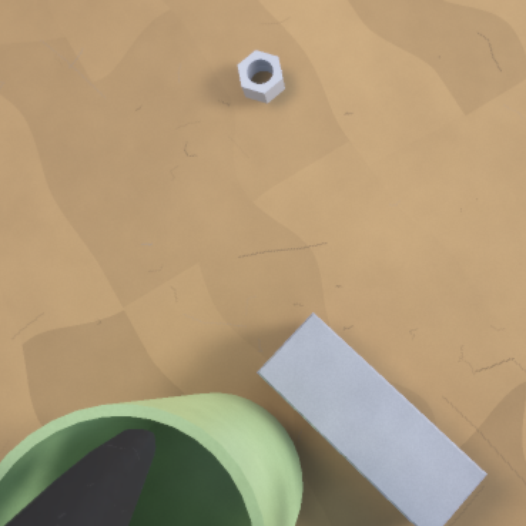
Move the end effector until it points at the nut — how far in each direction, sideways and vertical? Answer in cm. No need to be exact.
4 to the left, then 9 up
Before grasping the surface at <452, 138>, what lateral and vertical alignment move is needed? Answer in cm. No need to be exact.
5 to the right, then 6 up
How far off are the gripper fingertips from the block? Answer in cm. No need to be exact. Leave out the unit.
8
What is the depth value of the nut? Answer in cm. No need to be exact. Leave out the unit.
27
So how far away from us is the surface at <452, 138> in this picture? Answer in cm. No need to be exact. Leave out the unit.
27
